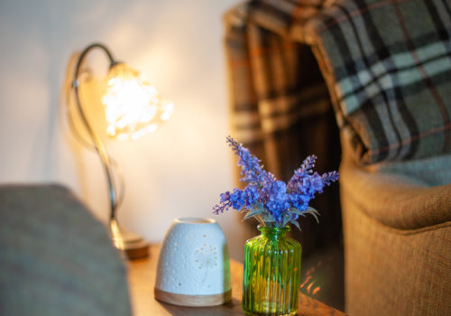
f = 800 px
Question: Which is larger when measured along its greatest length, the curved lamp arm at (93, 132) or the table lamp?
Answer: the table lamp

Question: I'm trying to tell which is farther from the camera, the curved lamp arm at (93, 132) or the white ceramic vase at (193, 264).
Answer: the curved lamp arm

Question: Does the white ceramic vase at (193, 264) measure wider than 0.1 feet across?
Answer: yes

